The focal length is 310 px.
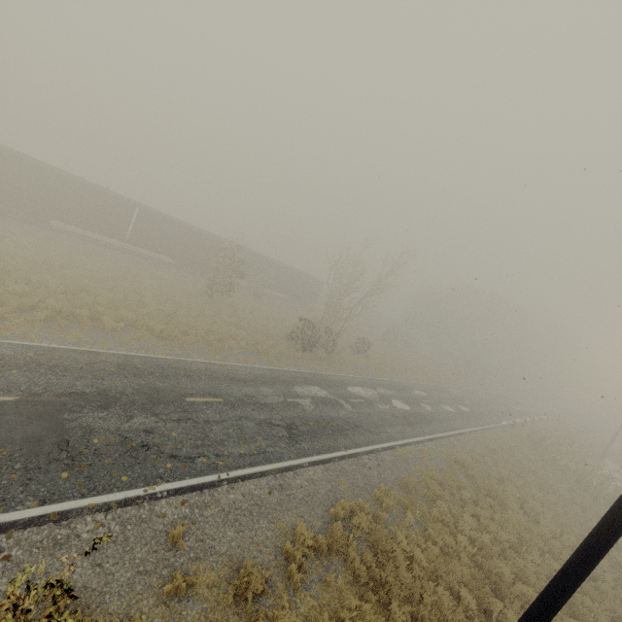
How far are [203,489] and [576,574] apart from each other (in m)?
7.82

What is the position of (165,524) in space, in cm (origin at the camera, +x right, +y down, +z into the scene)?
(-330, 484, 705)

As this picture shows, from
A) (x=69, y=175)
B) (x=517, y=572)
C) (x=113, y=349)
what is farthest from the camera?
(x=69, y=175)

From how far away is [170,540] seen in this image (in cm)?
666

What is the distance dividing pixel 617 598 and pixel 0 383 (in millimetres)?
21816

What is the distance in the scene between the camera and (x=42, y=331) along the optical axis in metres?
12.3

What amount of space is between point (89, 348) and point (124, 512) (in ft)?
26.2

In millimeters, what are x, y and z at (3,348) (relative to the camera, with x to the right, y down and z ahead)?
(-9952, 1211, 10062)

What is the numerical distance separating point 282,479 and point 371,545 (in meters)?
3.19

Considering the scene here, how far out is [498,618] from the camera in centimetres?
852

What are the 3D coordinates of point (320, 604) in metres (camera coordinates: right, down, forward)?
(0.21, 6.54, 6.92)

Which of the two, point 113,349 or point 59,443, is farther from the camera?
point 113,349

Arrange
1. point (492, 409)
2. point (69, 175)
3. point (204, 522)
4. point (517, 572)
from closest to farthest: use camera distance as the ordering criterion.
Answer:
1. point (204, 522)
2. point (517, 572)
3. point (69, 175)
4. point (492, 409)

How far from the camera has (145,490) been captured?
7.45 metres

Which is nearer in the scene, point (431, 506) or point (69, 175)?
point (431, 506)

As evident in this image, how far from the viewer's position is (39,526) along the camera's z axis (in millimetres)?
5930

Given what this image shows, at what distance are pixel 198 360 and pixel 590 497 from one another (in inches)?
1082

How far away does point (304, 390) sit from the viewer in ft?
56.6

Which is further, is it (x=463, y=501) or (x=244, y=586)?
(x=463, y=501)

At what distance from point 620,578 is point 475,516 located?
6663 mm

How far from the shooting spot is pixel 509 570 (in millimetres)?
9812

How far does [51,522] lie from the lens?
6.06 m
